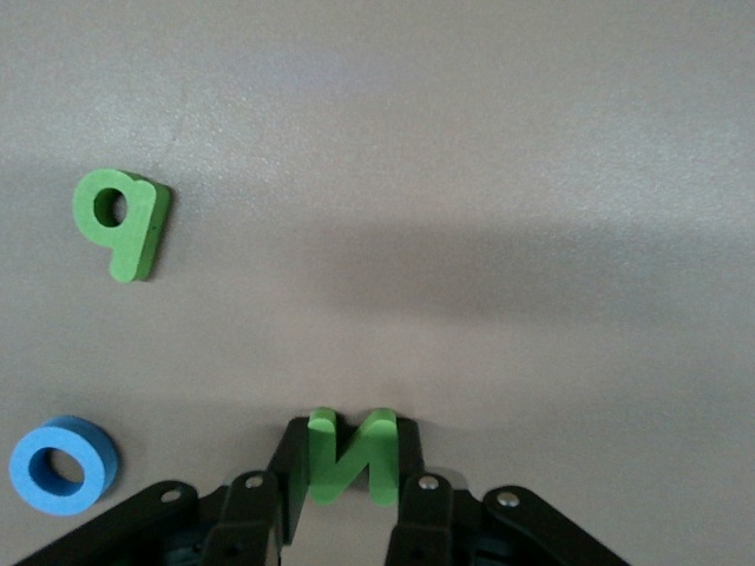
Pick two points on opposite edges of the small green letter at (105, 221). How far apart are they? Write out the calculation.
Real size ≈ 2.5 cm
Endpoints: (74, 213), (159, 236)
Apparent size = √((159 - 74)² + (236 - 213)²) = 88 px
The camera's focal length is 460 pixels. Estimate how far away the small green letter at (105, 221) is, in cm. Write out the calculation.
Depth = focal length × real size / apparent size = 460 × 2.5 / 88 = 13.1 cm
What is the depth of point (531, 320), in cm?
15.0
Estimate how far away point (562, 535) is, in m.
0.10
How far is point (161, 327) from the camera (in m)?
0.15
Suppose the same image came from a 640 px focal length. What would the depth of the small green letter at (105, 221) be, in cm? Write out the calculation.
Depth = focal length × real size / apparent size = 640 × 2.5 / 88 = 18.2 cm
